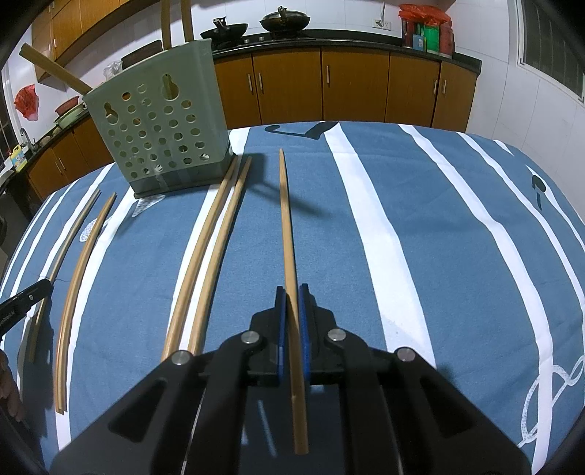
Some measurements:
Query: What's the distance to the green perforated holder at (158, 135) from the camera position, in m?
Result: Around 0.171 meters.
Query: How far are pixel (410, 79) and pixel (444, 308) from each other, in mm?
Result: Straight line: 1534 millimeters.
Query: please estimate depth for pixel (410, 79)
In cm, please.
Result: Depth: 101.5 centimeters.
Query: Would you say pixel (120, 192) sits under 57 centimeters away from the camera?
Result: yes
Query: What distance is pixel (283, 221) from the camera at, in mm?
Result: I'd say 176 millimeters.
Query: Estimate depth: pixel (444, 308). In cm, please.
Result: I'd say 11.8 centimeters.
